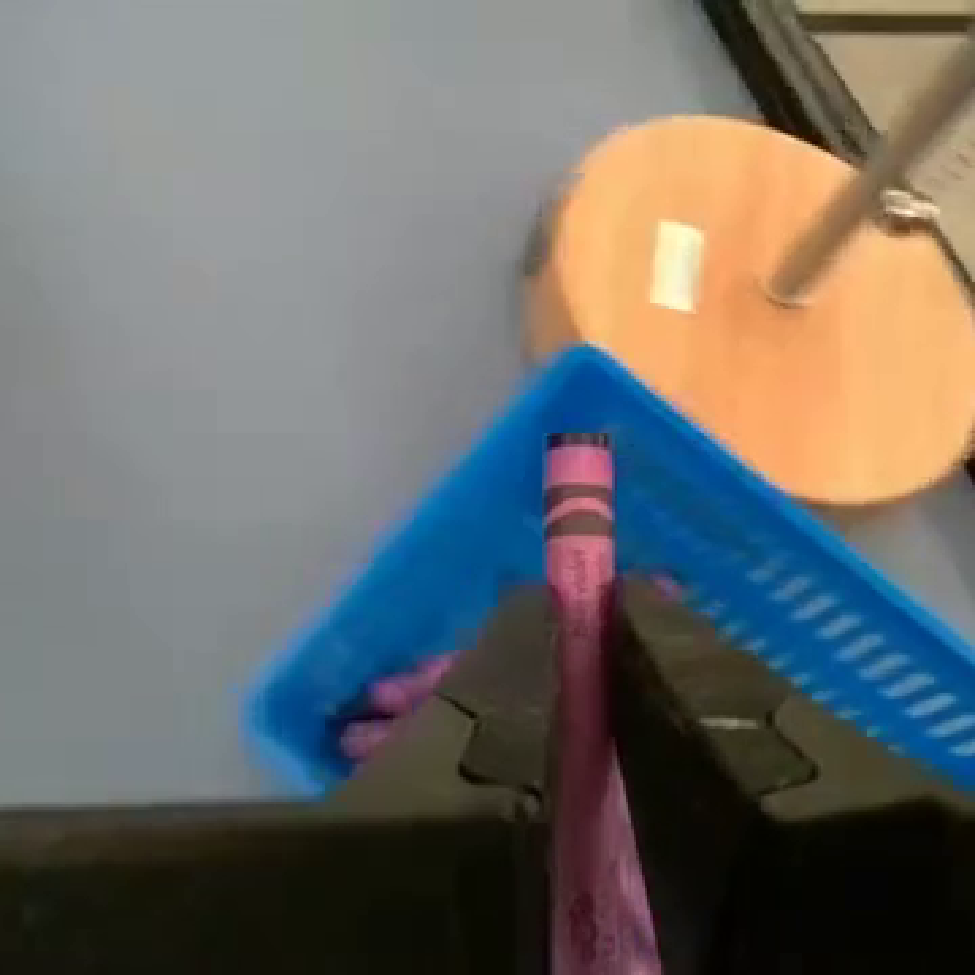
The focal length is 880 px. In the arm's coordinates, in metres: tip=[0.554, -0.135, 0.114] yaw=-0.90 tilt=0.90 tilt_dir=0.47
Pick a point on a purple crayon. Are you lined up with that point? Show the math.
Purple crayon: pixel (578, 553)
Spot straight below the gripper: (421, 793)
Gap right in the image ≈ -0.005 m (as if seen from straight overhead; perspective puts the point's pixel right of the landing spot)
Gap up in the image ≈ 0.005 m
Image right, in the arm's axes = (cos(yaw), sin(yaw)) = (cos(-0.90), sin(-0.90)) = (0.622, -0.783)
Image up, in the arm's axes = (-sin(yaw), cos(yaw)) = (0.783, 0.622)
Move = gap right × image right + gap up × image up = -0.005 × (0.622, -0.783) + 0.005 × (0.783, 0.622) = (0.001, 0.007) m
Target = tip + move = (0.554, -0.135) + (0.001, 0.007) = (0.555, -0.128) m
Length of the move = √(0.001² + 0.007²) = 0.007 m
Lined up (within 0.02 m)? 0.007 < 0.02, so yes
